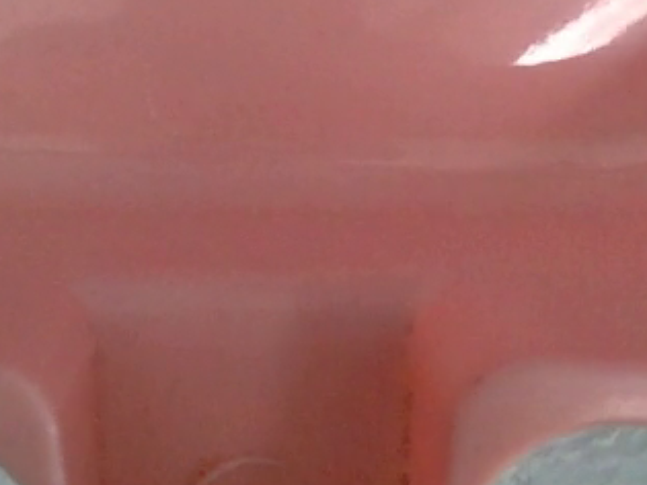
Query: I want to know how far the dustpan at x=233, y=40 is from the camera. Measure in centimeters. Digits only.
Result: 7.2
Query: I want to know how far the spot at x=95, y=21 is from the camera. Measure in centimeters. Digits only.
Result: 7.0
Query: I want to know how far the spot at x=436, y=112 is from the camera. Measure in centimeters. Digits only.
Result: 7.5
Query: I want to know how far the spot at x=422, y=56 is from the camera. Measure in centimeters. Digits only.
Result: 7.4
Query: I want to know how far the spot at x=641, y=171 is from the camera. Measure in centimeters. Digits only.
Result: 7.3
